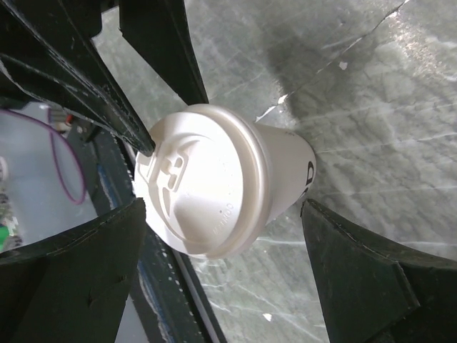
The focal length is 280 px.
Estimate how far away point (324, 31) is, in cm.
22.0
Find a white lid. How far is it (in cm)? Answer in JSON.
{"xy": [203, 209], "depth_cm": 14.8}
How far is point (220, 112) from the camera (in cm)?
14.7
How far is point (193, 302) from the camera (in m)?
0.352
